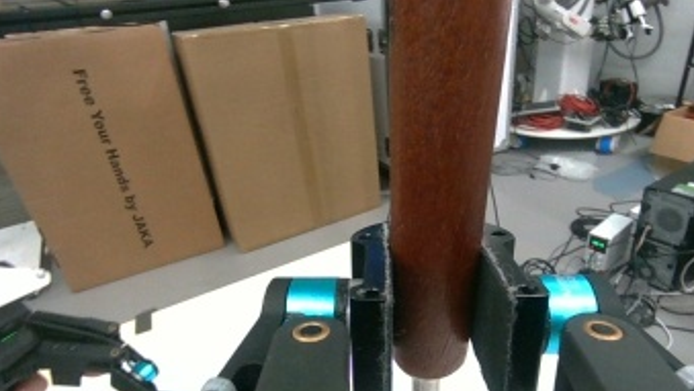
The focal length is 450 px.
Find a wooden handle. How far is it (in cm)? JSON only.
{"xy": [447, 50], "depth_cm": 7.1}
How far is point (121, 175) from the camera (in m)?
1.69
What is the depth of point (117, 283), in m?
1.83
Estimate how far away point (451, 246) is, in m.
0.09
